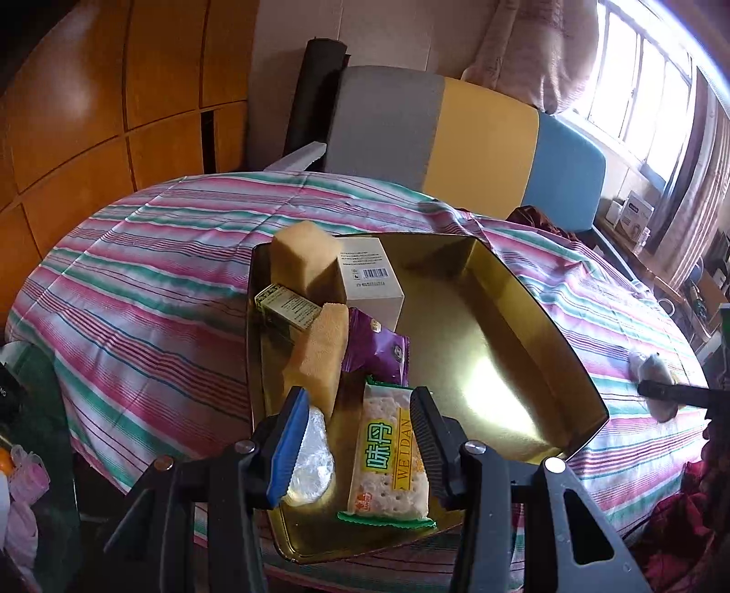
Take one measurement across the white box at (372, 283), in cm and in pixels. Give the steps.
True size ≈ 5.1 cm
Edge pixels: (340, 286), (397, 281)
Size in pixels = √((397 - 340)² + (286 - 281)²) = 57 px
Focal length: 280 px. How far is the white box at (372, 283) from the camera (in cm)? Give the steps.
Depth = focal length × true size / size in pixels = 280 × 5.1 / 57 = 25.1 cm
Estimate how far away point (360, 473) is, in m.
0.15
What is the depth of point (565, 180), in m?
0.77
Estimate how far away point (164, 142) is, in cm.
63.0
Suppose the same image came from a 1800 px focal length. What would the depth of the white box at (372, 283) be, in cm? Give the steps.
Depth = focal length × true size / size in pixels = 1800 × 5.1 / 57 = 161.1 cm
